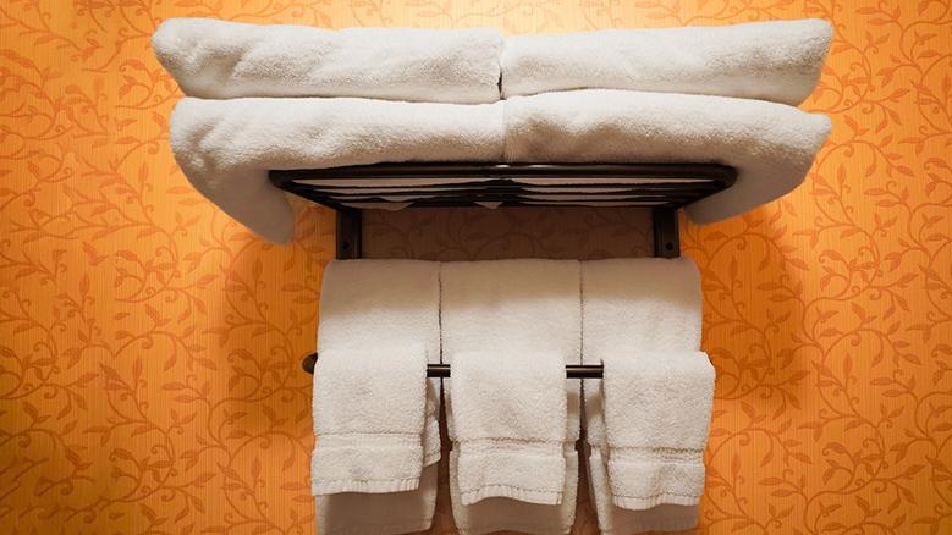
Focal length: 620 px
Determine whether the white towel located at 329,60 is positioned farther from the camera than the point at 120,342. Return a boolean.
false
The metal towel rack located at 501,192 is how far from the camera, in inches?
29.3 in.
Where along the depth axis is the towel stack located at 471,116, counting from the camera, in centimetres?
Approximately 64.1 cm.
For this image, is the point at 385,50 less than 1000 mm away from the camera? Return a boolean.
true
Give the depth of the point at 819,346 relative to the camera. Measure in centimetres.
About 91.4 cm.
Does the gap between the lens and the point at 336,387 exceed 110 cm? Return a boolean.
false
